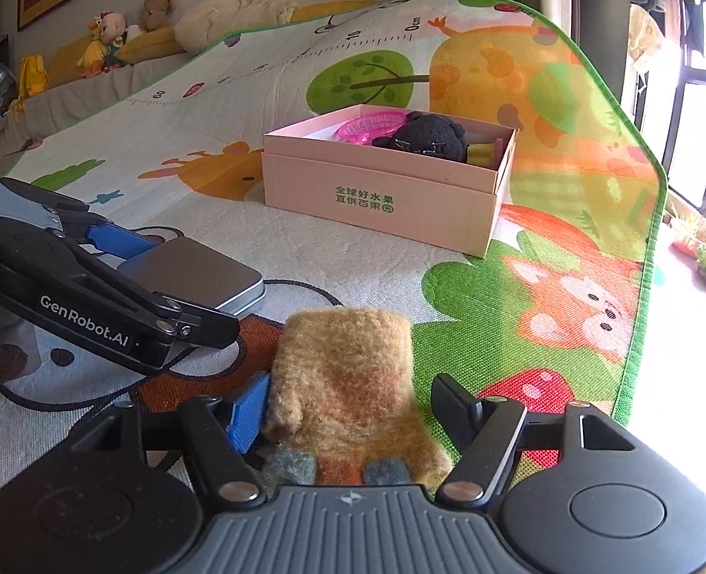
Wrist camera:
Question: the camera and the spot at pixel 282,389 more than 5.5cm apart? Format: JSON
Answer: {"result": true}

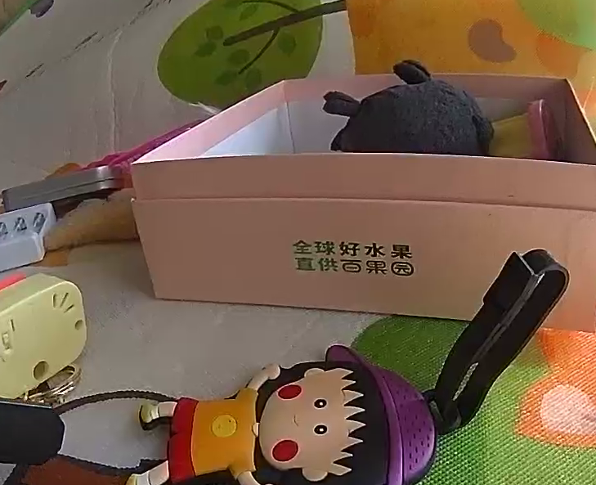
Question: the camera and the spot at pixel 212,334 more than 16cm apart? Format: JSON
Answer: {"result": true}

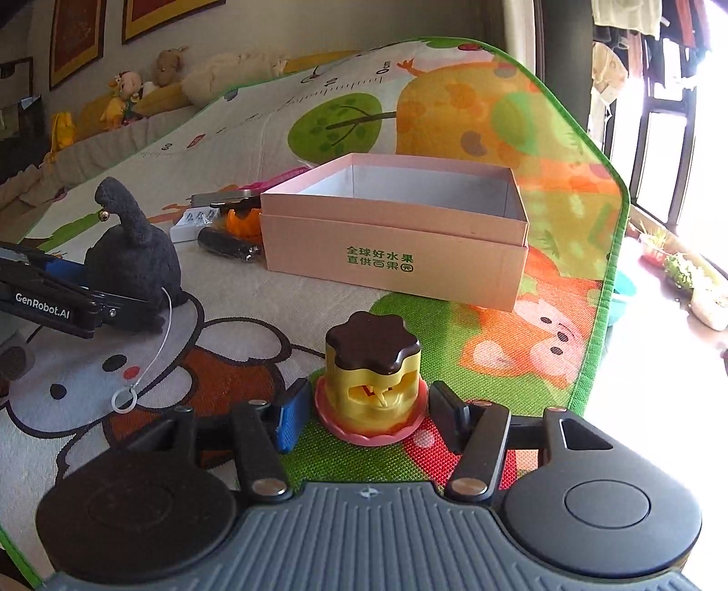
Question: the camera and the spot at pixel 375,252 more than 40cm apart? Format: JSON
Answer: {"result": false}

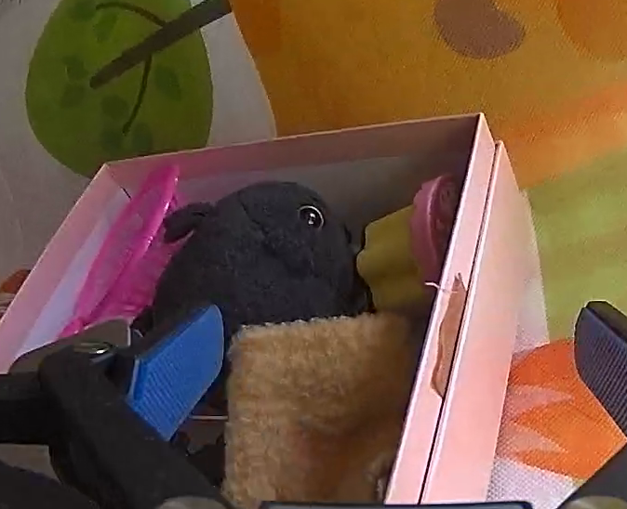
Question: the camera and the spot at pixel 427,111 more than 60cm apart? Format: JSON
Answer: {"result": false}

